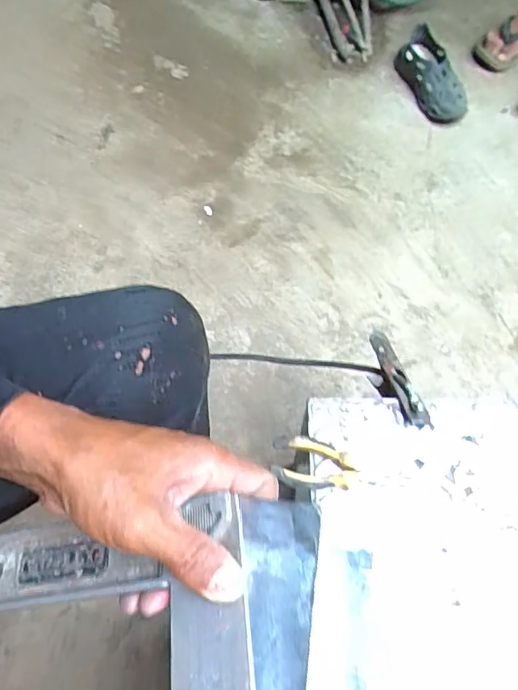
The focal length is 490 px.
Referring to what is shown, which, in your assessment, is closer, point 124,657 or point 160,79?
point 124,657

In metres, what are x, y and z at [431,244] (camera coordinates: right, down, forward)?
(0.364, -0.212, 1.039)

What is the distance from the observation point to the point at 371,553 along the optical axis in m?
0.483

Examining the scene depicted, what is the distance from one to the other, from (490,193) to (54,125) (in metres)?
1.017

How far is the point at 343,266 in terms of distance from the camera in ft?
3.318

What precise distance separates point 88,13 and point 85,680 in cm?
148.1

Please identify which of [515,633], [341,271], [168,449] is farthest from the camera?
[341,271]

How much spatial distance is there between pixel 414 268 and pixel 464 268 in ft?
0.348

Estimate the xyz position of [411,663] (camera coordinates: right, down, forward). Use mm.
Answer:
(139, 290, 446)

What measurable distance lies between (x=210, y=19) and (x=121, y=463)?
1.432 metres

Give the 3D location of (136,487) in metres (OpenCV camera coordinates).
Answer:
(-0.061, 0.071, 0.244)

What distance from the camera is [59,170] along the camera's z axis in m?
1.094

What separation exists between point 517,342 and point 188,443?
0.862 meters

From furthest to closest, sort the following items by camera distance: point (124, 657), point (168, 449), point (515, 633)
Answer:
1. point (124, 657)
2. point (515, 633)
3. point (168, 449)

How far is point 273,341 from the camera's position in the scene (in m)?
0.945

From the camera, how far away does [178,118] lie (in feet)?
3.869

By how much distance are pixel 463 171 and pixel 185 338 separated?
1019 millimetres

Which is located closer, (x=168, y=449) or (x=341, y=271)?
(x=168, y=449)

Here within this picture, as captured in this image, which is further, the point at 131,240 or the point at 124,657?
the point at 131,240

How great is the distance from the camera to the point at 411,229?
106.1 centimetres

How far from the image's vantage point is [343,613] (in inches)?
18.13

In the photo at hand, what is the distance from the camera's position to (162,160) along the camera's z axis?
3.743 feet

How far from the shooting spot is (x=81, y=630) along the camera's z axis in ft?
2.399
